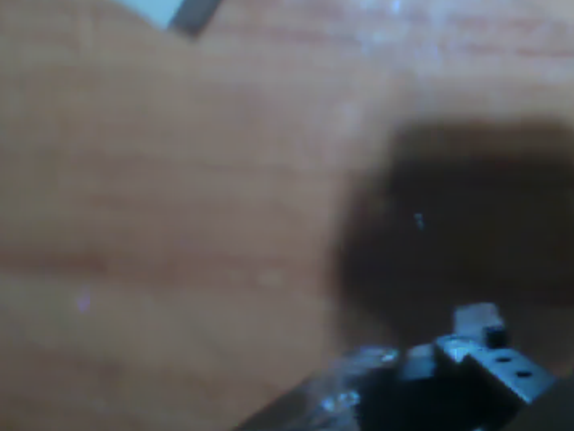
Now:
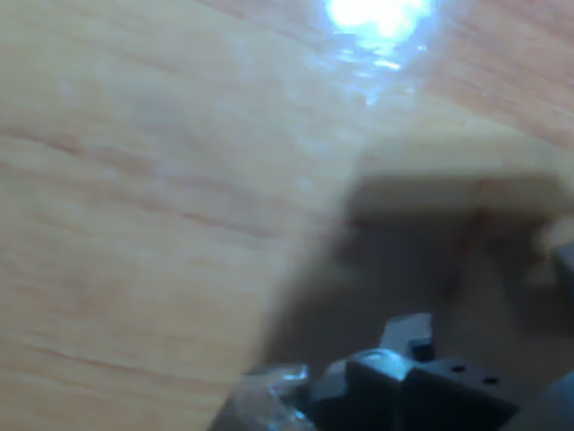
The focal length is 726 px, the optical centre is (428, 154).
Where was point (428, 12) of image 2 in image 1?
out of view
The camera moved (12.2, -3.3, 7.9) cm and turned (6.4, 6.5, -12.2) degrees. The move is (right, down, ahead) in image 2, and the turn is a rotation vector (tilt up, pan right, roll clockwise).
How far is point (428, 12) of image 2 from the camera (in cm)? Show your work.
Same point in image 1: out of view, so can't triangulate
Depth ≈ 33.7 cm
